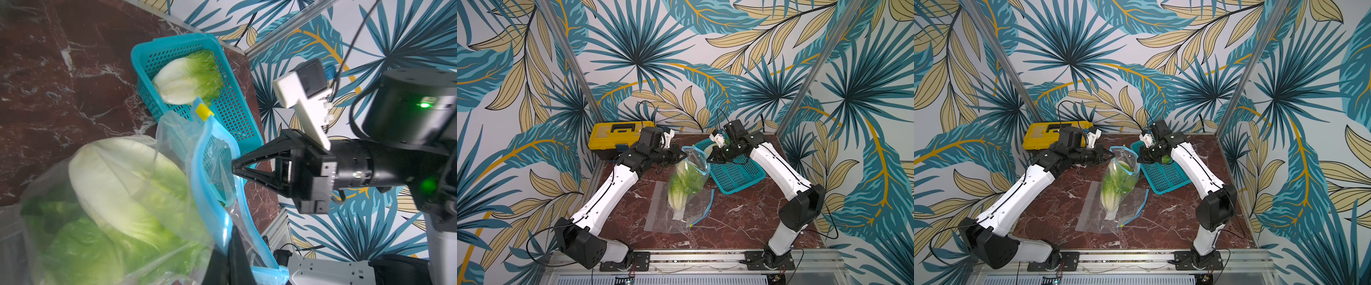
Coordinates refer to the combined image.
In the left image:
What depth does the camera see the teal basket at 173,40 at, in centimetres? Roughly 32.9 cm
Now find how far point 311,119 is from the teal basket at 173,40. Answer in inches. Roughly 12.2 in
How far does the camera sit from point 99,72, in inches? Roughly 12.5 in
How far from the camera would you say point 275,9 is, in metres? Roughly 0.588 m
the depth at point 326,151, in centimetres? Roughly 17.2 cm
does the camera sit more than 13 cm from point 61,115 Yes
